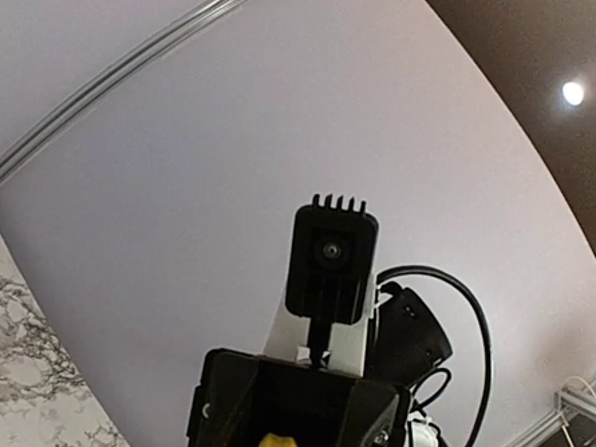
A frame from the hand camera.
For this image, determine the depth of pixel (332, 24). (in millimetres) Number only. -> 812
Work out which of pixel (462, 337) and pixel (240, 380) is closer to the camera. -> pixel (240, 380)
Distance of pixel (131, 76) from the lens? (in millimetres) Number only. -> 801
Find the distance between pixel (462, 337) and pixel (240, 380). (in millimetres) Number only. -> 660
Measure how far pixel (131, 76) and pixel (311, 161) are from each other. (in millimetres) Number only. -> 382
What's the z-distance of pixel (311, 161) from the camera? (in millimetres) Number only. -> 784
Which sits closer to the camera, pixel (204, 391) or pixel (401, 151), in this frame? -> pixel (204, 391)
